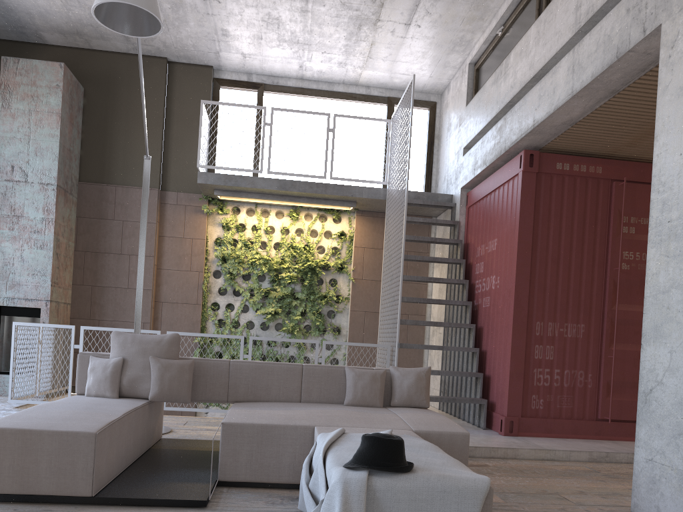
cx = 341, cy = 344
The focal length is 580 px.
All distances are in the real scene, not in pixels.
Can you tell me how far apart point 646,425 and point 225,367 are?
10.5 feet

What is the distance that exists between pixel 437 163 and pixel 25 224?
617cm

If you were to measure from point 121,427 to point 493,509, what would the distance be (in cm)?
246

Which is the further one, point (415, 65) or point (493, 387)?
point (415, 65)

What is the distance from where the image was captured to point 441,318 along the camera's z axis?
8723 millimetres

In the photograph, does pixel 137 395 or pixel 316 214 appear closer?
pixel 137 395

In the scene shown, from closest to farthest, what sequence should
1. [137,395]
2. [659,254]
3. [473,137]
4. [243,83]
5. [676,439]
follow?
1. [676,439]
2. [659,254]
3. [137,395]
4. [473,137]
5. [243,83]

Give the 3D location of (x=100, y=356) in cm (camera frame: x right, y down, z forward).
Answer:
(-200, 10, 485)

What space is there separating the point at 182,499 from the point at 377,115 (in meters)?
7.76

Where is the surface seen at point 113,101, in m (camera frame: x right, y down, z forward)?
(-3.40, -3.62, 8.73)

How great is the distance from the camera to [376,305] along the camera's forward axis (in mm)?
9252

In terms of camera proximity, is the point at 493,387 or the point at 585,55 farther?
the point at 493,387

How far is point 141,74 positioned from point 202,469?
10.7 feet

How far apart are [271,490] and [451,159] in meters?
6.49

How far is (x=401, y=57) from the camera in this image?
838 centimetres

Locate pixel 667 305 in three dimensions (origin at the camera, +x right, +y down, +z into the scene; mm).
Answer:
(2035, -240, 3653)

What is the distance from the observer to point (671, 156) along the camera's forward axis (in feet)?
12.1

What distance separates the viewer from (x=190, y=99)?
8968mm

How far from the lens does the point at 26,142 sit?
7831mm

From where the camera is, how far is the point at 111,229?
8.73 meters

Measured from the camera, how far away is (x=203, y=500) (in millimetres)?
3364

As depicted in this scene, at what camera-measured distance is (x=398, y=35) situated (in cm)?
777

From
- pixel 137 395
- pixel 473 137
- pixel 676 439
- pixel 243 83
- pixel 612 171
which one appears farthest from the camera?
pixel 243 83
